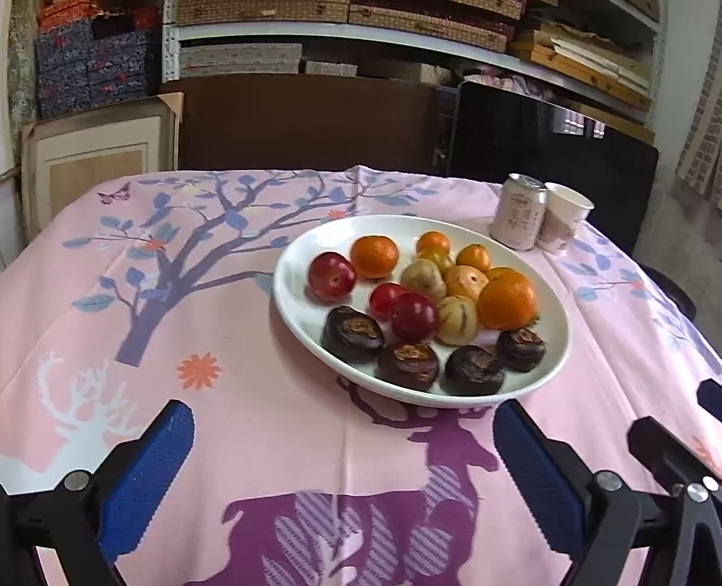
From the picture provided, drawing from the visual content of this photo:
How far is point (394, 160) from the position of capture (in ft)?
3.76

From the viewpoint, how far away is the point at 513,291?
25.8cm

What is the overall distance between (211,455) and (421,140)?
1.14 meters

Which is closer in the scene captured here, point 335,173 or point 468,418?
point 468,418

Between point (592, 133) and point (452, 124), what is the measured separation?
54.8 cm

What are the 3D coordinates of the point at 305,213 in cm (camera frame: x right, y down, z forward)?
(-7.0, -10.2, 45.5)

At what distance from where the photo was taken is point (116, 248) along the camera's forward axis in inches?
13.76

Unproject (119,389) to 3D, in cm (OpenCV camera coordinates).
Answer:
(-16.9, 6.7, 21.1)

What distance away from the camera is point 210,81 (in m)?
0.94

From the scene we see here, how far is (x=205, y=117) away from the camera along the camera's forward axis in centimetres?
97.9

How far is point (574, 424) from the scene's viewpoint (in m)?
0.24

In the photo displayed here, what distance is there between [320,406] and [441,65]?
1315 mm

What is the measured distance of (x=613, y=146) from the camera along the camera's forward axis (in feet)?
3.55

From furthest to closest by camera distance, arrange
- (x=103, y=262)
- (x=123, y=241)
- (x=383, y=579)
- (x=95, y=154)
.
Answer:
(x=95, y=154), (x=123, y=241), (x=103, y=262), (x=383, y=579)

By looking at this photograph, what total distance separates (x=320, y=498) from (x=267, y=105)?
3.639ft

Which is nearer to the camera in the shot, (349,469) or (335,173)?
(349,469)

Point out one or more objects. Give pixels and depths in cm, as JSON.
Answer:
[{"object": "plate", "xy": [556, 354], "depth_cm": 25.5}]

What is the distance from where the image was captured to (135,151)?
3.057ft
